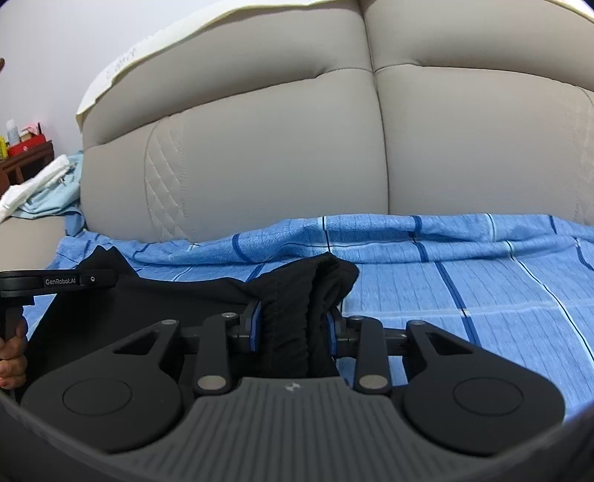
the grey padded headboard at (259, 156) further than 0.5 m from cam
no
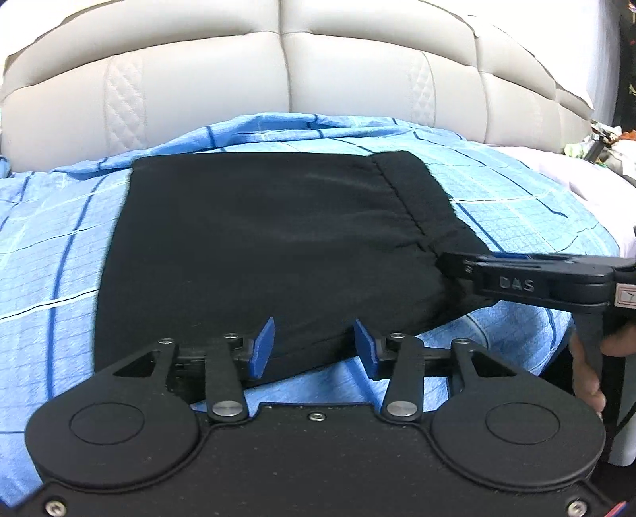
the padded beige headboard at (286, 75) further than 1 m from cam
no
